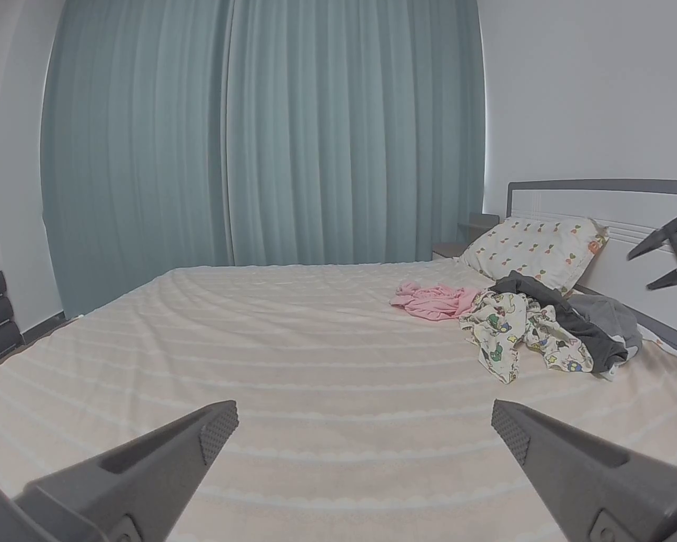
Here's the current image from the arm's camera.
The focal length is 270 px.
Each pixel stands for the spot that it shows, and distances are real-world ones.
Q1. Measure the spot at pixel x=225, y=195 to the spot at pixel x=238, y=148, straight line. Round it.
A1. 1 ft

